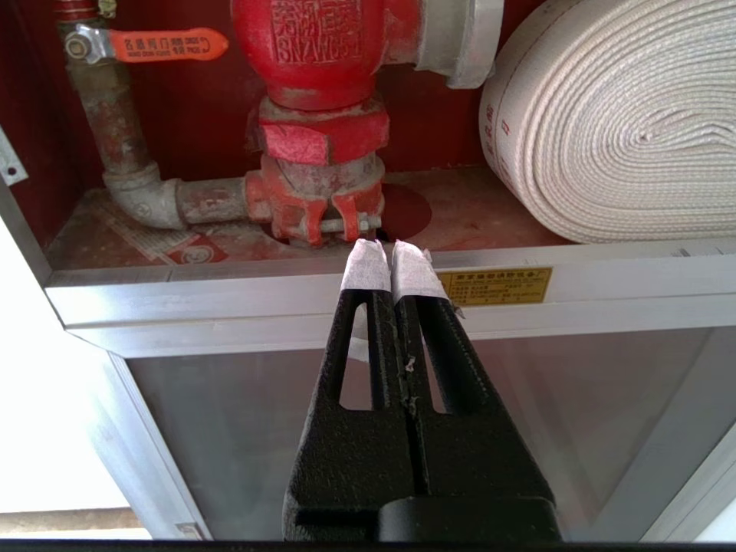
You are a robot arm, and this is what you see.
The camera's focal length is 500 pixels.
Any idea how far pixel (244,388) is from pixel (57,317)? Give it in cm. Answer: 15.5 cm
If you measured straight from pixel (83,511) to the red valve at pixel (313,46) with a ruler, what would you get? Give it in cm. Answer: 108.3 cm
Which sits in front relative to the camera, the red valve at pixel (313,46) or pixel (244,388)? Answer: The red valve at pixel (313,46)
